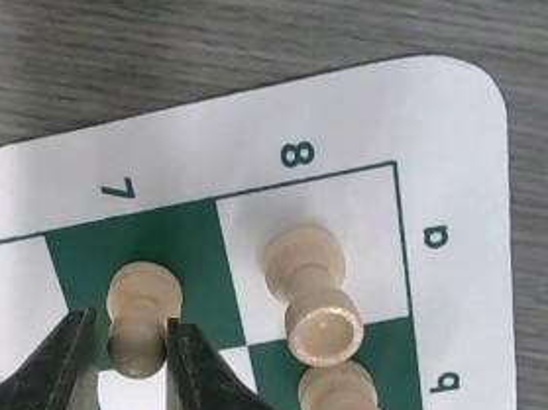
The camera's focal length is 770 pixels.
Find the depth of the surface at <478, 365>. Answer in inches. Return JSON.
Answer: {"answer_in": 7.2}
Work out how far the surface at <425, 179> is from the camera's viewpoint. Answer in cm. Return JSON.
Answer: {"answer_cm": 16.4}
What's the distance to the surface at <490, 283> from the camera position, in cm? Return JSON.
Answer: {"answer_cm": 17.6}
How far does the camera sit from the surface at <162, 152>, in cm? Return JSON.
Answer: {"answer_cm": 15.4}
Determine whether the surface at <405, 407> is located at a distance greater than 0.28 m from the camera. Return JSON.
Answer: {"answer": false}
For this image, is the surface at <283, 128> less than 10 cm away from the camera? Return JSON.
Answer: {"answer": false}
